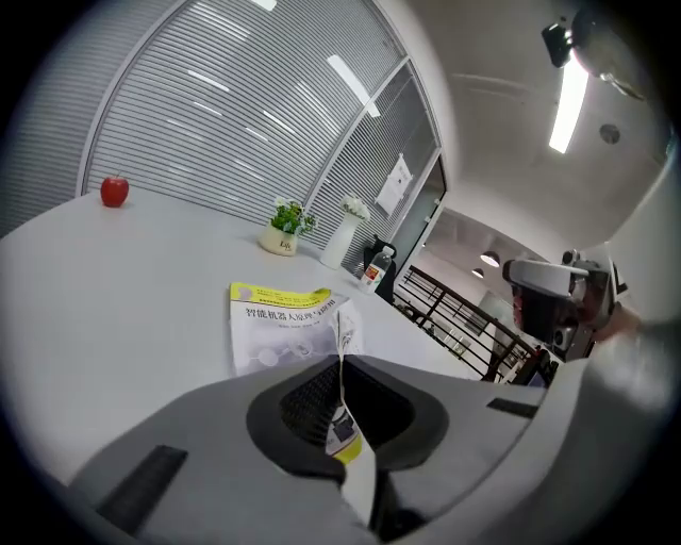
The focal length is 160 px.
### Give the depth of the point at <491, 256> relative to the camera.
2854 millimeters

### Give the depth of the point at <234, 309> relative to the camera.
188 millimeters

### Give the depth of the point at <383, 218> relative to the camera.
1492 millimeters

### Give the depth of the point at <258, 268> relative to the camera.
347 millimeters

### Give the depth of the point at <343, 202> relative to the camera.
633 millimeters

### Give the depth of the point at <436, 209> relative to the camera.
2346 millimeters

